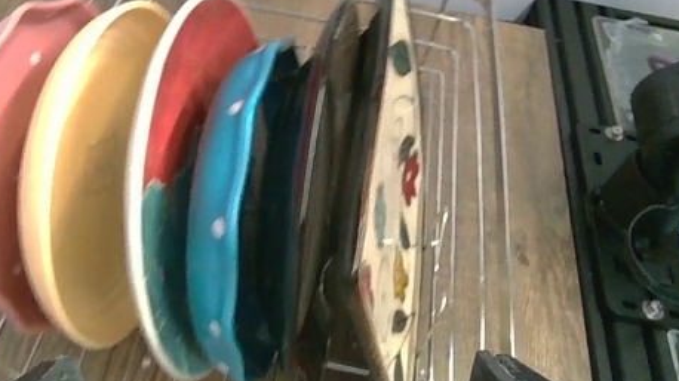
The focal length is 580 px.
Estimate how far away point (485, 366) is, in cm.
8.9
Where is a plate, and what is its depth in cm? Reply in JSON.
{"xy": [82, 123], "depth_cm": 31.3}
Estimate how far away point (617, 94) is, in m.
0.59
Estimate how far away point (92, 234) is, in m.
0.31
